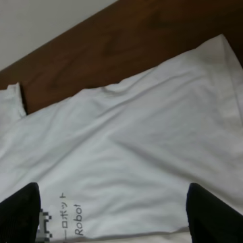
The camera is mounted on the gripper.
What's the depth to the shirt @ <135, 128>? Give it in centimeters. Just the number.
34.4

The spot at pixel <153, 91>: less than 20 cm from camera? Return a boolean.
False

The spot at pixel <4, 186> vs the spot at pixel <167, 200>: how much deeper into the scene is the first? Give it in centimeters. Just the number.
14.2

